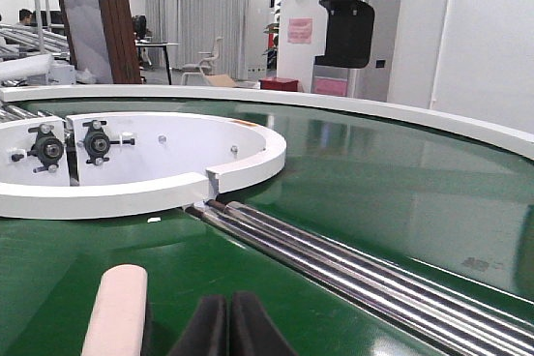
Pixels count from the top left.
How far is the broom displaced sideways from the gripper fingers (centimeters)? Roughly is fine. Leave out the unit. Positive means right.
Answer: -7
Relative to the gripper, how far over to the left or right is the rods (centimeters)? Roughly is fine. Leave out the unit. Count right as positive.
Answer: 17
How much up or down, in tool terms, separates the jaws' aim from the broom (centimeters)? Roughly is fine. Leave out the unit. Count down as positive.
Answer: 12
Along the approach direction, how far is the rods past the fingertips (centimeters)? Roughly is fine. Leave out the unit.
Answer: 34
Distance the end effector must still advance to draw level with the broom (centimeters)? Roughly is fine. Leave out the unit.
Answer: 17
